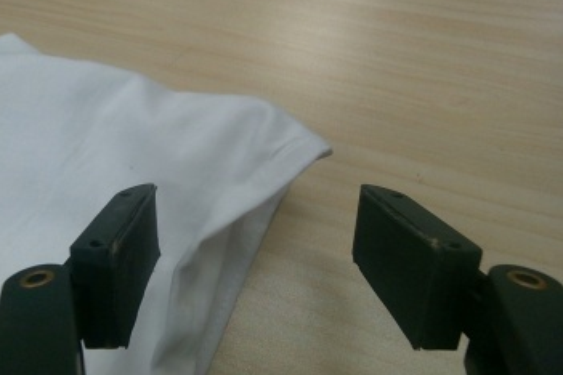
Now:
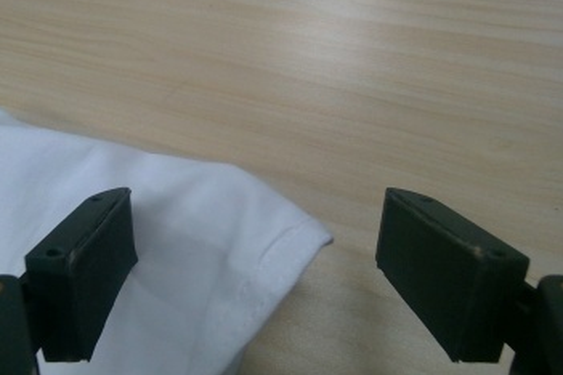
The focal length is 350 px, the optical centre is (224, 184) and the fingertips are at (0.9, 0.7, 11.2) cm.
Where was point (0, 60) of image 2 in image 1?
[18, 26]
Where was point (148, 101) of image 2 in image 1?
[158, 62]
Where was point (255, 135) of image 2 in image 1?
[255, 91]
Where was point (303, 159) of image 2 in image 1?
[296, 110]
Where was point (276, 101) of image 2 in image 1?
[272, 65]
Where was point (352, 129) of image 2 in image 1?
[337, 87]
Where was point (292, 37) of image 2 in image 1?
[285, 14]
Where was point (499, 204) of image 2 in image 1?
[456, 145]
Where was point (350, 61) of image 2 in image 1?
[335, 35]
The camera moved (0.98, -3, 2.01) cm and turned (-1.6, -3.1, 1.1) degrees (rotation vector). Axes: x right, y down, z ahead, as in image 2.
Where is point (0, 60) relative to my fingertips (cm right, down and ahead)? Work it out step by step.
In image 1: (18, 26)
Lens distortion: small
With the camera's turn undone = (18, 26) rotated by (1.6, 3.1, -1.1) degrees = (37, 23)
Parallax in x = 37 − 0 = 37 px
Pixels from centre = 37 − 224 = -187 px
Depth = (focal length × move right − pixels from centre × move ahead) ÷ parallax = (350 × 0.98 − (-187) × 2.01) ÷ 37 = (343 − (-375.87)) ÷ 37 = 718.87 ÷ 37 = 19.4 cm
Right of the camera ≈ -12.5 cm
Down from the camera ≈ -7.0 cm
Offset = (right, down, depth) − fingertips = (-12.5, -7.0, 19.4) − (0.9, 0.7, 11.2) = (-13.4, -7.7, 8.2) cm
Between the fingers? no
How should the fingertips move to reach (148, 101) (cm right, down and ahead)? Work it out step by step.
In image 1: (158, 62)
Lens distortion: small
With the camera's turn undone = (158, 62) rotated by (1.6, 3.1, -1.1) degrees = (174, 53)
Parallax in y = 53 − 101 = -48 px
Pixels from centre = 53 − 184 = -131 px
Depth = (focal length × move down − pixels from centre × move ahead) ÷ parallax = (350 × (-3) − (-131) × 2.01) ÷ (-48) = (-1050 − (-263.31)) ÷ (-48) = -786.69 ÷ (-48) = 16.4 cm
Right of the camera = (x − centre x) × depth ÷ focal length = (148 − 224) × 16.4 ÷ 350 = -3.6 cm
Down from the camera = (y − centre y) × depth ÷ focal length = (101 − 184) × 16.4 ÷ 350 = -3.9 cm
Offset = (right, down, depth) − fingertips = (-3.6, -3.9, 16.4) − (0.9, 0.7, 11.2) = (-4.5, -4.6, 5.2) cm
Between the fingers? no
